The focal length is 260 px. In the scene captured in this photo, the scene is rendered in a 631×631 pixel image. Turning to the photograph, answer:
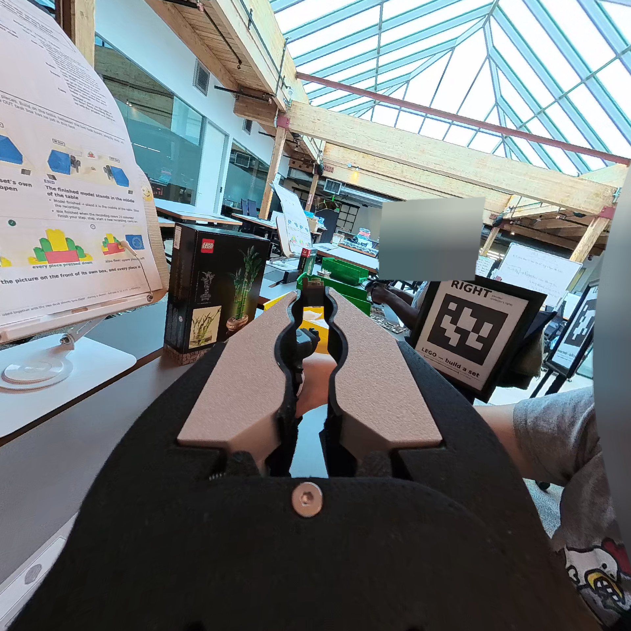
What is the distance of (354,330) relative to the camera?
0.10 m

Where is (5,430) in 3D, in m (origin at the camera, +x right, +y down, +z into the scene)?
(-0.366, 0.135, 0.312)

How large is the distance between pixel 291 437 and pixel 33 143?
1.603 ft

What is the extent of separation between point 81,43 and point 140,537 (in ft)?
11.59

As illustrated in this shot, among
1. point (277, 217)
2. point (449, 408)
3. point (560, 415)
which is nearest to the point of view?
point (449, 408)

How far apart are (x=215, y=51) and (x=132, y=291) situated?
6.86 meters

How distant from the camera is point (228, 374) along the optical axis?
8.3 cm

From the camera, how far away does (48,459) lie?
299 mm

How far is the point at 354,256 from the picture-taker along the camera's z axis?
245.6cm

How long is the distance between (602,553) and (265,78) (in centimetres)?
657.6

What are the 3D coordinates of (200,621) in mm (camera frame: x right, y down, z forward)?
(-16, 44, 38)

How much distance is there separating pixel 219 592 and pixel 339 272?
68.76 inches

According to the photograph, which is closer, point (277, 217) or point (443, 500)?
point (443, 500)

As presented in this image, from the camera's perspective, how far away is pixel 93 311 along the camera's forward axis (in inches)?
13.56

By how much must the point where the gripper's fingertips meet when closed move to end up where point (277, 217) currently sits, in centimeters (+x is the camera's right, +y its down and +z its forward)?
(-20.7, -52.5, 129.8)

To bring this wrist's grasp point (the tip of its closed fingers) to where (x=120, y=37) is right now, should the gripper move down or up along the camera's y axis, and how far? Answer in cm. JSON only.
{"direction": "up", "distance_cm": 371.4}

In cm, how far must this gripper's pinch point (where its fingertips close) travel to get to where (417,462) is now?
10.7

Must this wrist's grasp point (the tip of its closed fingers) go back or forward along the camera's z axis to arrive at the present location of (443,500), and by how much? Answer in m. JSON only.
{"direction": "back", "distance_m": 0.103}

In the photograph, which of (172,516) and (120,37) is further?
(120,37)

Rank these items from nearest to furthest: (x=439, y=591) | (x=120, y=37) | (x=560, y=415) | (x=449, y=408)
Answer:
(x=439, y=591) < (x=449, y=408) < (x=560, y=415) < (x=120, y=37)

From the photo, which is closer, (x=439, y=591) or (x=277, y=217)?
(x=439, y=591)

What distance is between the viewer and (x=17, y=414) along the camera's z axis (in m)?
0.33

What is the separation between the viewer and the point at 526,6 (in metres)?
4.07

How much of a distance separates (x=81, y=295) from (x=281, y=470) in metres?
0.35

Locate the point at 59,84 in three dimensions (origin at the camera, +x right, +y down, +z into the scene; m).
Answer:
(-0.319, -0.288, 0.330)

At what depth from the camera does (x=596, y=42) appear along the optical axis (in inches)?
158.21

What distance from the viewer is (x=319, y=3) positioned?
4.57 m
